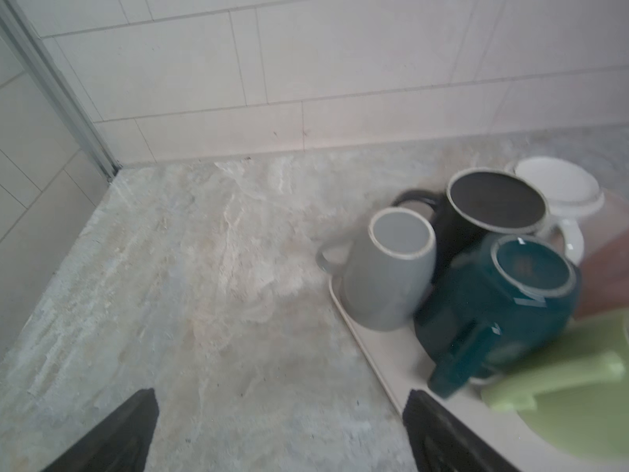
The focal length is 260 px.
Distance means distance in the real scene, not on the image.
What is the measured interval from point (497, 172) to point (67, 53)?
1.989 ft

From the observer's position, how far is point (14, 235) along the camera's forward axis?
32.9 cm

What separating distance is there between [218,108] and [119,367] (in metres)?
0.40

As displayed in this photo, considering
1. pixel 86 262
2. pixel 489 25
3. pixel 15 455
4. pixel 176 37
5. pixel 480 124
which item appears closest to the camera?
pixel 15 455

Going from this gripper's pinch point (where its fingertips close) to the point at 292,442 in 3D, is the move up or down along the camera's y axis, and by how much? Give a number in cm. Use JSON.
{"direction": "down", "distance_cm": 11.3}

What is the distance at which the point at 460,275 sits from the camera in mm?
215

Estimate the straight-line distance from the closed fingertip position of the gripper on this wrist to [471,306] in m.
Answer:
0.17

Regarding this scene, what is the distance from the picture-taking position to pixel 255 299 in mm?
306

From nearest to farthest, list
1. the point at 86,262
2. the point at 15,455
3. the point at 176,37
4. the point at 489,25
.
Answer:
the point at 15,455, the point at 86,262, the point at 176,37, the point at 489,25

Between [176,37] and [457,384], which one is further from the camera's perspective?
[176,37]

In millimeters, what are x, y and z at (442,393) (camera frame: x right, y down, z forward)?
(101, 118, 218)

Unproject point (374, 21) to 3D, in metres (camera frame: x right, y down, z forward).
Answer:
(0.081, -0.281, 0.403)

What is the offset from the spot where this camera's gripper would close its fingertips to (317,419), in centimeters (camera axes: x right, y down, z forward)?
(1.5, 10.0, 14.2)

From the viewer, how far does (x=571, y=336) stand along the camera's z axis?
0.677ft

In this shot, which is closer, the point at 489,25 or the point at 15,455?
the point at 15,455

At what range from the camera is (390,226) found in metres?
0.23

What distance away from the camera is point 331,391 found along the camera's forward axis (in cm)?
24.7

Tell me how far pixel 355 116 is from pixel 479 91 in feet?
0.65

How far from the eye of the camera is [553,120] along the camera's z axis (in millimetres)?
529

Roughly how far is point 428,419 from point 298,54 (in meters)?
0.46

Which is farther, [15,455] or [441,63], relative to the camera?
[441,63]

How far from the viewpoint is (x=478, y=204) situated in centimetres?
25.8

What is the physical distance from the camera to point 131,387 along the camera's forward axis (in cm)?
24.2

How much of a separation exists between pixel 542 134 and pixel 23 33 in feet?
2.69

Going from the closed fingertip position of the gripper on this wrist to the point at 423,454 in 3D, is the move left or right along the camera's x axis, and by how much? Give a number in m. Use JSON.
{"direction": "right", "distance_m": 0.047}

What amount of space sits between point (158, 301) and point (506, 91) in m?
0.61

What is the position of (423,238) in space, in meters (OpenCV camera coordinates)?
(0.086, 0.003, 0.226)
